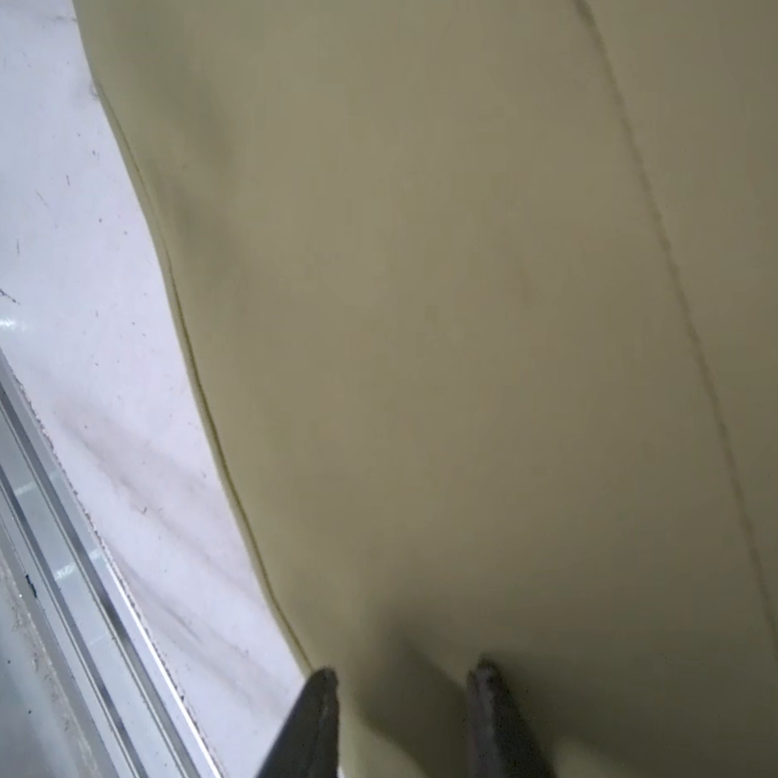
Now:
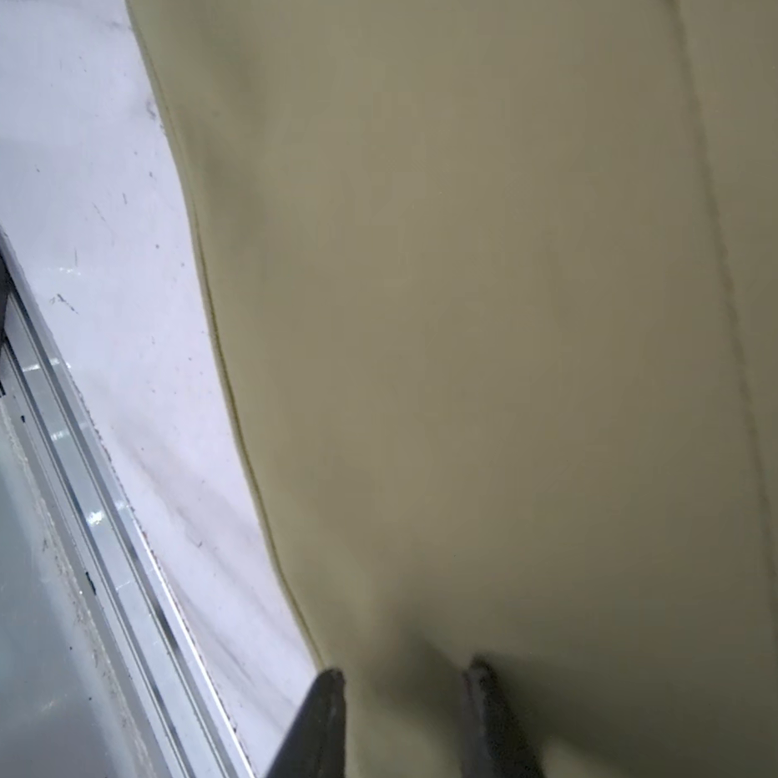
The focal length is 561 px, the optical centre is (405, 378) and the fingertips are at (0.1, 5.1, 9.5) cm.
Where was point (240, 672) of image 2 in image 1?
[189, 635]
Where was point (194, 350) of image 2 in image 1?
[137, 314]
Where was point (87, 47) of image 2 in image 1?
[29, 44]
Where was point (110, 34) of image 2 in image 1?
[53, 28]
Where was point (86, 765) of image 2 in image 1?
out of view
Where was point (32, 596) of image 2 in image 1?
out of view
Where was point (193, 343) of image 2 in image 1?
[136, 307]
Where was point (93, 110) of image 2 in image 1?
[35, 102]
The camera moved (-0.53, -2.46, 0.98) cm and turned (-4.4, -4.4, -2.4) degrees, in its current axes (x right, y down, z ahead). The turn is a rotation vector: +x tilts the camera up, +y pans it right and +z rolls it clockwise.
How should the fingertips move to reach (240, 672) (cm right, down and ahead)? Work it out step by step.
Same point in image 1: (189, 635)
Lens distortion: small
Without the rotation = (189, 635) rotated by (4.4, 4.4, 2.4) degrees = (234, 571)
Parallax in y = 571 - 672 = -101 px
Pixels from centre = 571 - 378 = 193 px
Depth = (focal length * move down - pixels from centre * move ahead) / parallax = (561 * (-2.46) - 193 * 0.98) / (-101) = (-1380.06 - 189.14) / (-101) = -1569.2 / (-101) = 15.5 cm
Right of the camera ≈ -4.6 cm
Down from the camera ≈ 7.6 cm
Offset = (right, down, depth) - fingertips = (-4.6, 7.6, 15.5) - (0.1, 5.1, 9.5) = (-4.7, 2.5, 6.0) cm
Between the fingers? no
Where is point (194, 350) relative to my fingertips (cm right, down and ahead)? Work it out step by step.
Same point in image 1: (137, 314)
Lens distortion: small
Without the rotation = (137, 314) rotated by (4.4, 4.4, 2.4) degrees = (189, 263)
Parallax in y = 263 - 350 = -87 px
Pixels from centre = 263 - 378 = -115 px
Depth = (focal length * move down - pixels from centre * move ahead) / parallax = (561 * (-2.46) - (-115) * 0.98) / (-87) = (-1380.06 - (-112.7)) / (-87) = -1267.36 / (-87) = 14.6 cm
Right of the camera = (x - centre x) * depth / focal length = (194 - 405) * 14.6 / 561 = -5.5 cm
Down from the camera = (y - centre y) * depth / focal length = (350 - 378) * 14.6 / 561 = -0.7 cm
Offset = (right, down, depth) - fingertips = (-5.5, -0.7, 14.6) - (0.1, 5.1, 9.5) = (-5.6, -5.8, 5.1) cm
Between the fingers? no
